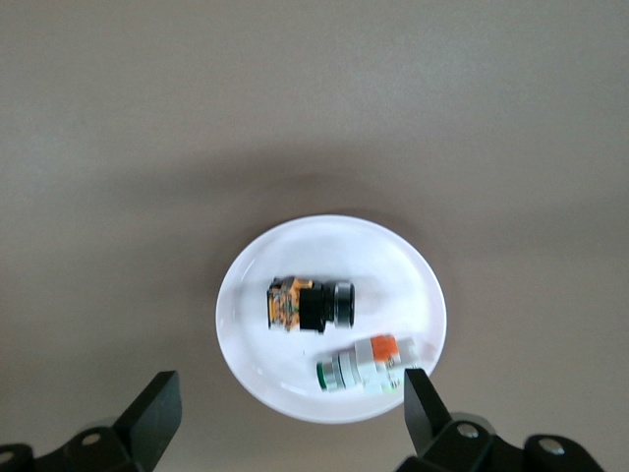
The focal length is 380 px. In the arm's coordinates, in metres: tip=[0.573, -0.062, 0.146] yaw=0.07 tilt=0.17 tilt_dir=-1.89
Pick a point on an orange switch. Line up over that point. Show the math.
Orange switch: at (311, 304)
Where the gripper would land: (313, 262)
Error right in the image ~ -0.001 m
Error up in the image ~ -0.024 m
Image right, in the arm's axes = (cos(yaw), sin(yaw)) = (cos(0.07), sin(0.07)) = (0.998, 0.070)
Image up, in the arm's axes = (-sin(yaw), cos(yaw)) = (-0.070, 0.998)
Move = error right * image right + error up * image up = -0.001 * (0.998, 0.070) + (-0.024) * (-0.070, 0.998) = (0.001, -0.024) m
New position = tip + move = (0.573, -0.062) + (0.001, -0.024) = (0.574, -0.086) m
Distance to move = sqrt(0.001**2 + (-0.024)**2) = 0.024 m
Lined up already (within 0.02 m)? 0.024 >= 0.02, so no
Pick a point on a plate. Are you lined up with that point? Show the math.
Plate: at (323, 255)
Where the gripper would land: (313, 262)
Error right in the image ~ 0.008 m
Error up in the image ~ 0.006 m
Image right, in the arm's axes = (cos(yaw), sin(yaw)) = (cos(0.07), sin(0.07)) = (0.998, 0.070)
Image up, in the arm's axes = (-sin(yaw), cos(yaw)) = (-0.070, 0.998)
Move = error right * image right + error up * image up = 0.008 * (0.998, 0.070) + 0.006 * (-0.070, 0.998) = (0.008, 0.007) m
New position = tip + move = (0.573, -0.062) + (0.008, 0.007) = (0.581, -0.055) m
Distance to move = sqrt(0.008**2 + 0.007**2) = 0.011 m
Lined up (within 0.02 m)? 0.011 < 0.02, so yes
